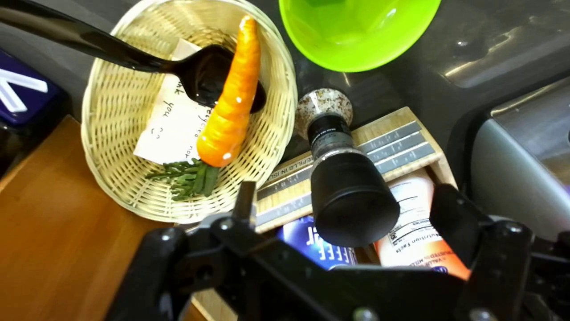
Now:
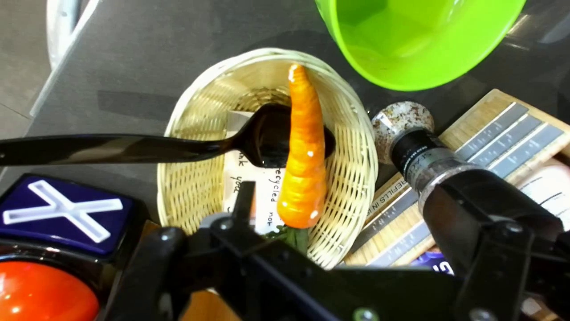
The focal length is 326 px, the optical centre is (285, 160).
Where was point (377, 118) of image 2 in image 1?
[309, 96]
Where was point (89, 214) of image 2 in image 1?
[9, 83]
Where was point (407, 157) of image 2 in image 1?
[318, 133]
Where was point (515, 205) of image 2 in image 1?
[371, 184]
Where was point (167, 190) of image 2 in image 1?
[97, 87]
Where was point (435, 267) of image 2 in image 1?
[310, 229]
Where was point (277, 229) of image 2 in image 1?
[191, 161]
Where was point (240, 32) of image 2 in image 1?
out of view
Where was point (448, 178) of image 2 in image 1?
[338, 154]
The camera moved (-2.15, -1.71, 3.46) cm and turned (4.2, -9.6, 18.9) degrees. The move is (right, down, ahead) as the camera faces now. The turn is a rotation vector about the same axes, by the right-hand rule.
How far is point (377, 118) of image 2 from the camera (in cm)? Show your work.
Match in image 1: (309, 96)
Lens distortion: small
Without the rotation = (309, 96) rotated by (-4.2, 9.6, -18.9) degrees = (345, 106)
Shift in x = 345 - 377 = -32 px
Pixels from centre = 345 - 285 = 60 px
Depth = (focal length * move right - pixels from centre * move ahead) / shift = (326 * (-2.15) - 60 * 3.46) / (-32) = (-700.9 - 207.6) / (-32) = -908.5 / (-32) = 28.4 cm
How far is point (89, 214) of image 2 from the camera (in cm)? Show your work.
Match in image 1: (9, 83)
Lens distortion: small
Without the rotation = (9, 83) rotated by (-4.2, 9.6, -18.9) degrees = (87, 188)
Shift in y = 188 - 214 = -26 px
Pixels from centre = 188 - 160 = 28 px
Depth = (focal length * move down - pixels from centre * move ahead) / shift = (326 * (-1.71) - 28 * 3.46) / (-26) = (-557.46 - 96.88) / (-26) = -654.34 / (-26) = 25.2 cm
